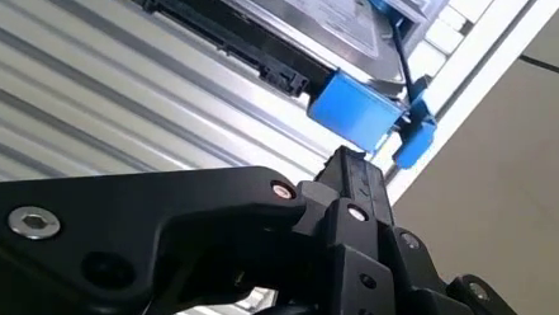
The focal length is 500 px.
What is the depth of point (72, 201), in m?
0.079
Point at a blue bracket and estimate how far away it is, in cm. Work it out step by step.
Position in the image: (349, 109)
Opposite edges: (321, 91), (390, 133)
Size in the image = √((390 − 321)² + (133 − 91)²) = 81 px
True size ≈ 2.7 cm
Distance from the camera = focal length × true size / size in the image = 500 × 2.7 / 81 = 16.7 cm
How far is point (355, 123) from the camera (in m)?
0.167
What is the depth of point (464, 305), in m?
0.104
